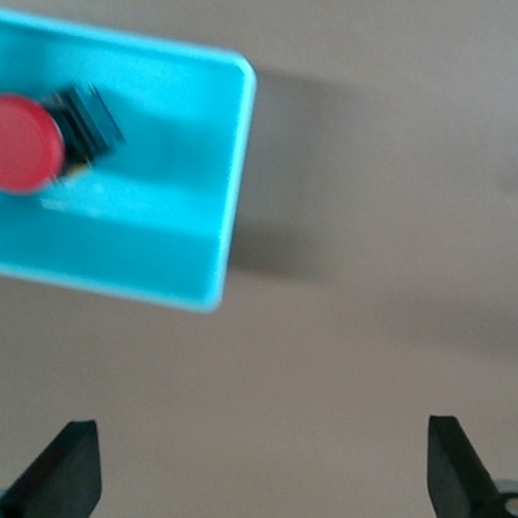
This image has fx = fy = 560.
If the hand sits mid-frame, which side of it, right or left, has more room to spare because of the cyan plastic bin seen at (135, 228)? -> Right
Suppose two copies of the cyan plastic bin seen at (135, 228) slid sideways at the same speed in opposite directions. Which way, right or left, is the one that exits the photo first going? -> Left
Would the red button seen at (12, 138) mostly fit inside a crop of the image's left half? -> Yes
